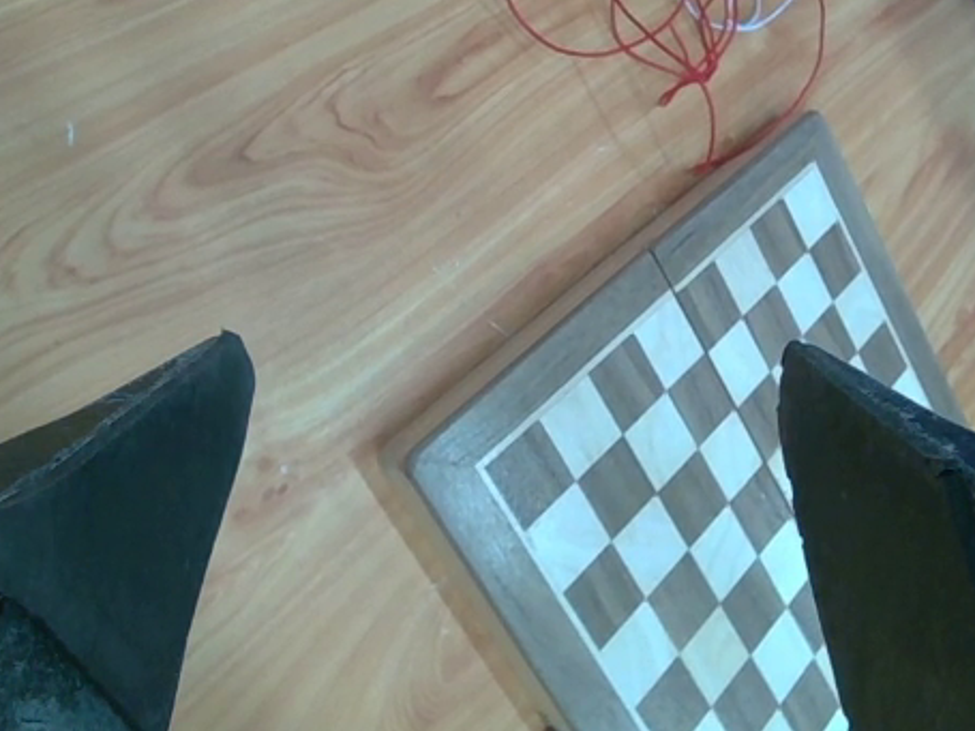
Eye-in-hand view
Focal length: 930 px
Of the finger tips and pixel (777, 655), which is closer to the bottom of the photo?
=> pixel (777, 655)
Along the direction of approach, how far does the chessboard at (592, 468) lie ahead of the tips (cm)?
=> roughly 8.6 cm
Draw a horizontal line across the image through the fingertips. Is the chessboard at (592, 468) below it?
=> yes
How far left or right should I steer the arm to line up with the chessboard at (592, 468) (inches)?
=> 1.2 in to the right
